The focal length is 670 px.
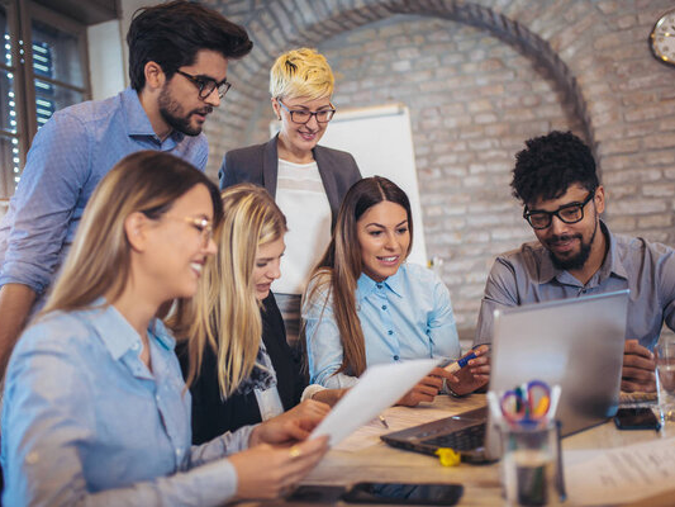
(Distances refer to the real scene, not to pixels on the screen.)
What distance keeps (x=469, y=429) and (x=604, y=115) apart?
3129mm

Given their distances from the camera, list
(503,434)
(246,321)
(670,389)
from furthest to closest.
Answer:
(246,321)
(670,389)
(503,434)

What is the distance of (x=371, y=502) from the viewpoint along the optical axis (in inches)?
33.4

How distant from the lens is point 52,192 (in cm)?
145

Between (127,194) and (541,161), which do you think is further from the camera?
(541,161)

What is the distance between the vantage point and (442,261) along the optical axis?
4394 mm

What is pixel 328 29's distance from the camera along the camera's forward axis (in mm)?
4504

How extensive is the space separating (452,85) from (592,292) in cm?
286

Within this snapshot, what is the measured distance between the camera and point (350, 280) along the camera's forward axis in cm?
199

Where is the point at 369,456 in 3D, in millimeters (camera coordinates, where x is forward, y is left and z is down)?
(1073, -51, 327)

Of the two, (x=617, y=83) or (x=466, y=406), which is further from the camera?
(x=617, y=83)

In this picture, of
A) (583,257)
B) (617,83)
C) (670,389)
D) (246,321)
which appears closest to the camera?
(670,389)

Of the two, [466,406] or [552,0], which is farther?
[552,0]

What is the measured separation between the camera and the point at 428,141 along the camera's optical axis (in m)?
4.55

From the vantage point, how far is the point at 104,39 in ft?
12.7

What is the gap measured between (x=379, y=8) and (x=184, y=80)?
2.96 m

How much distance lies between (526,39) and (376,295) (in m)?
2.82

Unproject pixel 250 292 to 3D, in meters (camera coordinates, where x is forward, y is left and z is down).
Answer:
(1.49, 0.20, 0.09)

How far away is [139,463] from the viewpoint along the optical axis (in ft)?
3.13

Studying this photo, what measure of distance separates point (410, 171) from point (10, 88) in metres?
2.10

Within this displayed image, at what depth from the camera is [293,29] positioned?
4.33 m

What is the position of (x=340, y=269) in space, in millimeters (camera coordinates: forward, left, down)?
(2008, -7, 48)

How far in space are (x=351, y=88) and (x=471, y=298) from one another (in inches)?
66.2
